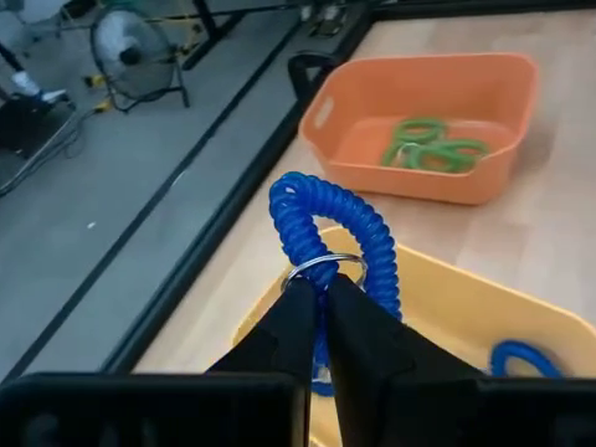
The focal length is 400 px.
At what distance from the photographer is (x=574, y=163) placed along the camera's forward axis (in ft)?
1.286

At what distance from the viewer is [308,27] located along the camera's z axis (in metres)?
2.660

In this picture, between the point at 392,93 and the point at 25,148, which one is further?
the point at 25,148

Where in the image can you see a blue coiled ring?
(330, 226)

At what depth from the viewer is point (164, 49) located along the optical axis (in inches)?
94.67

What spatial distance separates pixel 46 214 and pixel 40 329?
2.649ft

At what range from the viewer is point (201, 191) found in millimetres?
1891

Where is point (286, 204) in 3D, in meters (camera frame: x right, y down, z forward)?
(-0.004, -0.006, 0.116)

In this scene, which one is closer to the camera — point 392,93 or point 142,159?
point 392,93

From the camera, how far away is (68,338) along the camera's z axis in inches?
61.23

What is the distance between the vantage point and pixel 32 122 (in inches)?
106.26

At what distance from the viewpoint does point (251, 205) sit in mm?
486

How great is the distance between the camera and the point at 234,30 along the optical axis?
3.017 meters

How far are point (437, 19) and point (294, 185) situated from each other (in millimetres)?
624

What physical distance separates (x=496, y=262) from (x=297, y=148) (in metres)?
0.280

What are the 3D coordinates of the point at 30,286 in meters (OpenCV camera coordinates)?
(-1.268, 0.297, 1.835)

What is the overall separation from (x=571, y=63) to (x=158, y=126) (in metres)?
2.307

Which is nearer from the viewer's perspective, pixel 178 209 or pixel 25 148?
pixel 178 209
